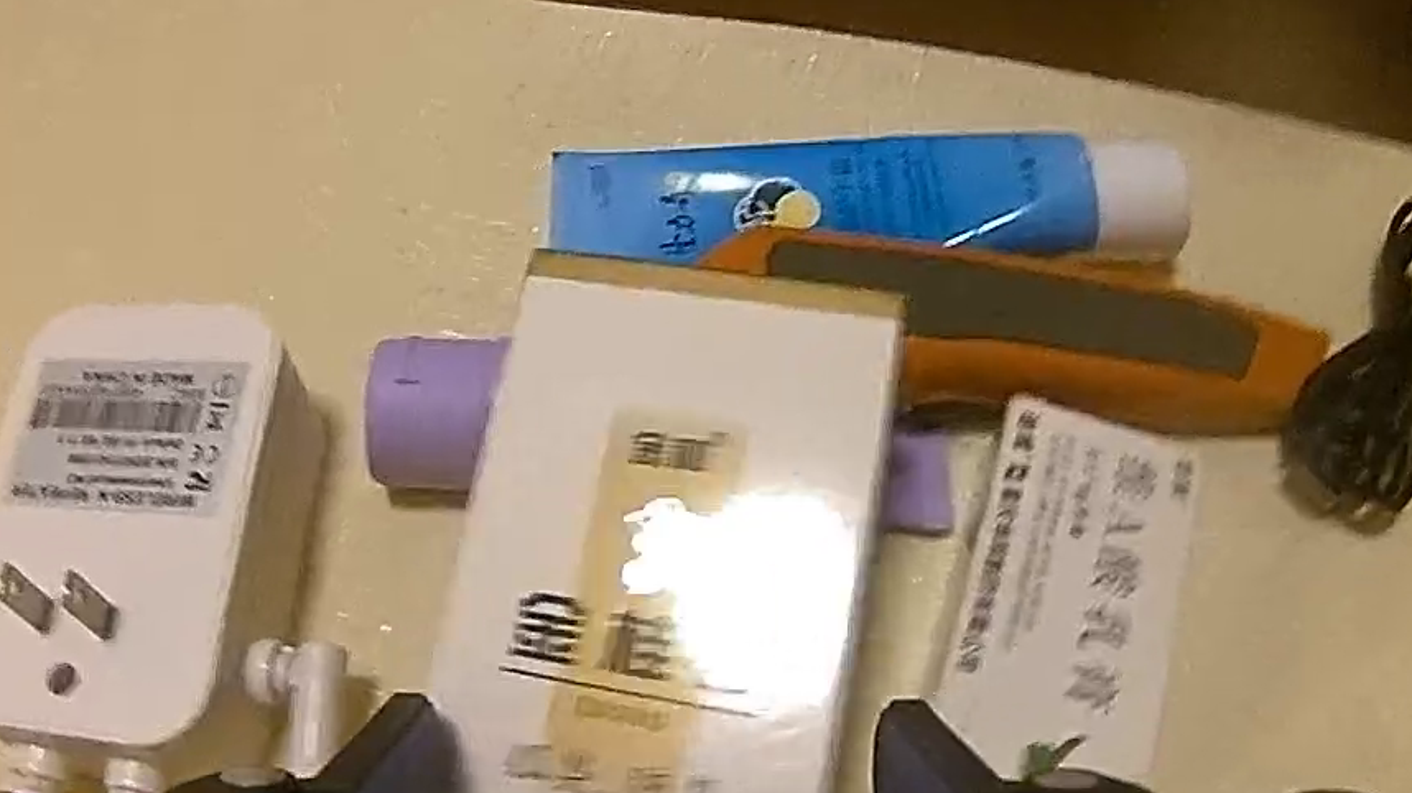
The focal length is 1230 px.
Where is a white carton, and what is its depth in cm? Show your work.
Location: (655, 601)
Endpoints: (439, 641), (835, 735)
Size in pixels = √((835 − 439)² + (735 − 641)²) = 407 px
Actual size ≈ 5.2 cm
Depth = focal length × actual size ÷ size in pixels = 1230 × 5.2 ÷ 407 = 15.7 cm
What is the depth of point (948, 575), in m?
0.225
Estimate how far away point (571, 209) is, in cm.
26.7
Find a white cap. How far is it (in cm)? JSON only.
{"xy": [1139, 185], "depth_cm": 24.1}
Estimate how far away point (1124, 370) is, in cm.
22.5
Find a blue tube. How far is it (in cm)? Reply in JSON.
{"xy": [1029, 193], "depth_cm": 24.5}
